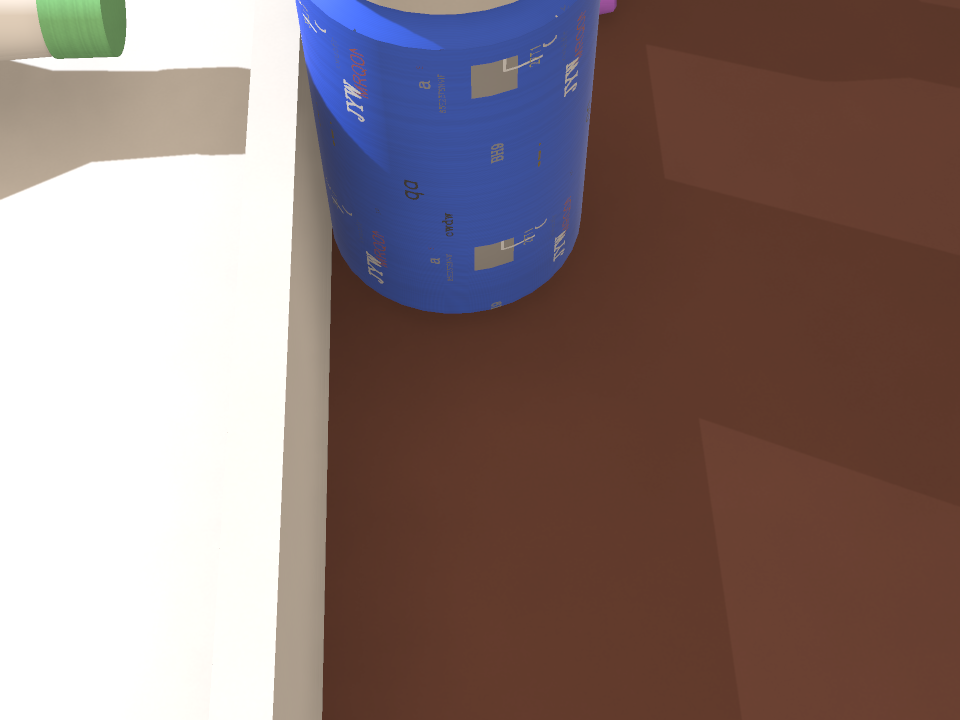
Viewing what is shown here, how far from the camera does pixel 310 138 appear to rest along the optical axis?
33.1 centimetres

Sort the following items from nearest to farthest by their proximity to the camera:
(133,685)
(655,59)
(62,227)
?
(133,685)
(62,227)
(655,59)

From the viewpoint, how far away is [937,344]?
35.9 centimetres

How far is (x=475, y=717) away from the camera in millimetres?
308

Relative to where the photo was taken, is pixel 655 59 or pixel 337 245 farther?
pixel 655 59

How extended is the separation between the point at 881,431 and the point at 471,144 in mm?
130

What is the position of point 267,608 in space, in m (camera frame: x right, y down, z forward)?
(-0.038, 0.044, 0.243)

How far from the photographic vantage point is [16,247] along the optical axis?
37.4 cm

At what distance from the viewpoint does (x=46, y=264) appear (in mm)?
371

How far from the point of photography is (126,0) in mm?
424

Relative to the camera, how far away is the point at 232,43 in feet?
1.358

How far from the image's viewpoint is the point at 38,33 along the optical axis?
0.372 metres

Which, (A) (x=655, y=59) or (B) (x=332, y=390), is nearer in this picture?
(B) (x=332, y=390)

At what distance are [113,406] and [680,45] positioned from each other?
200mm

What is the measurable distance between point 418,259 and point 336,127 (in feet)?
0.138

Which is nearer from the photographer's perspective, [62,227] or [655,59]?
[62,227]

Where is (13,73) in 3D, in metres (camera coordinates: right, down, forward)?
(-0.139, -0.085, 0.408)

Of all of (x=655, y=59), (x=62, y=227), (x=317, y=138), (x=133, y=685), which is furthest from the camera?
(x=655, y=59)

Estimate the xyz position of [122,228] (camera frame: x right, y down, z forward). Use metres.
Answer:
(-0.099, -0.036, 0.378)

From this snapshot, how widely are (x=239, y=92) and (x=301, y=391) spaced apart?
144mm

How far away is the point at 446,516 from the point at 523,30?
0.120 meters

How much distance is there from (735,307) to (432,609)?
116mm

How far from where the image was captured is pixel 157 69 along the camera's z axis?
0.409 meters
